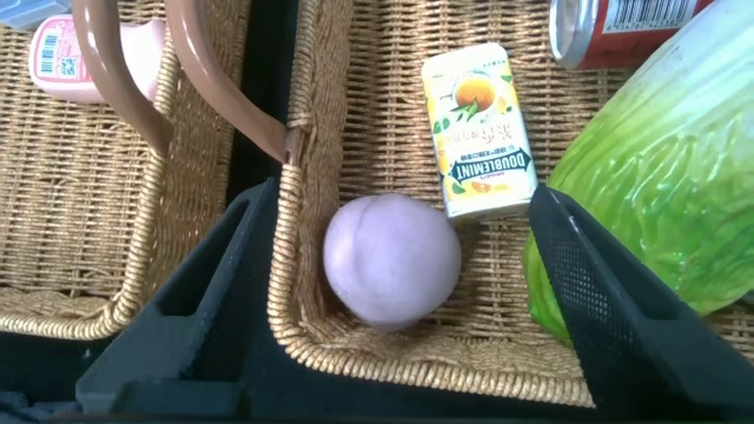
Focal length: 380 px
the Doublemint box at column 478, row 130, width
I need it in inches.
1.6 in

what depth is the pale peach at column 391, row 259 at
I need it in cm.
17.0 cm

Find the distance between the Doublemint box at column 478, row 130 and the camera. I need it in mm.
176 mm

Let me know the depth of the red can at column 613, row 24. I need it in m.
0.167 m

